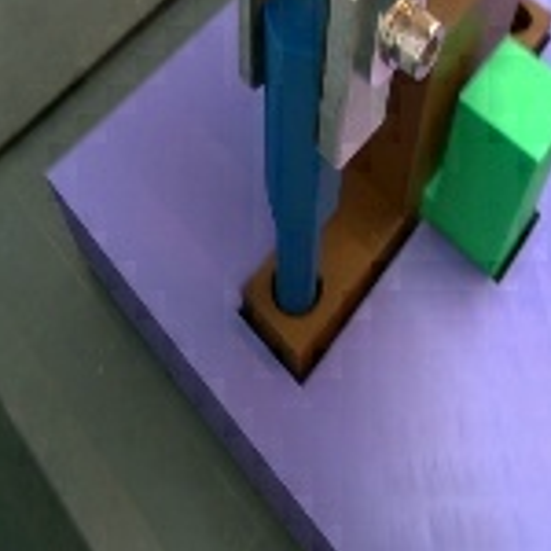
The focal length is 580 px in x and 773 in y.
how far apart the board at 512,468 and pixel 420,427 31 mm
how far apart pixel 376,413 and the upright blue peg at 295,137 89 mm
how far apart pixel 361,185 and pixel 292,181 72 mm
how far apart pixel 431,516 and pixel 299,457 45 mm
